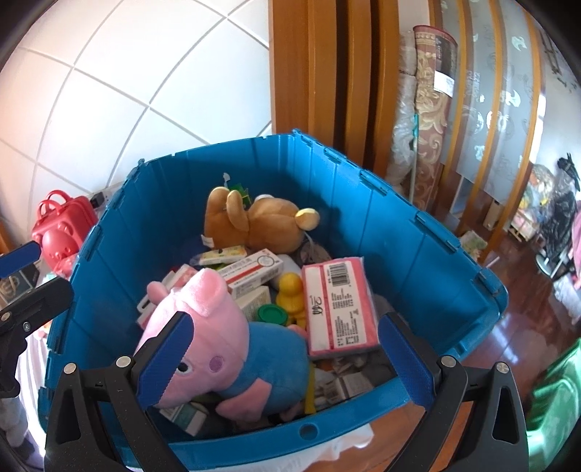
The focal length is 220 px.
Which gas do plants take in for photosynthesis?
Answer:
Plants take in carbon dioxide for photosynthesis.
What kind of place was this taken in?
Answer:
indoors, in a cluttered room
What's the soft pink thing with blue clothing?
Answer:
It's a plush pig.
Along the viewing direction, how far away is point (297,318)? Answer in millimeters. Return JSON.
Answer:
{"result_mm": 292}
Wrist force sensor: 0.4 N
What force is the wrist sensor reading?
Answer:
The wrist sensor reads 0.4 N.
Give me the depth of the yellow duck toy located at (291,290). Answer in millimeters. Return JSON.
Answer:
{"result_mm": 297}
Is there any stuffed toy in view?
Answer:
Yes, there are stuffed toys in view.
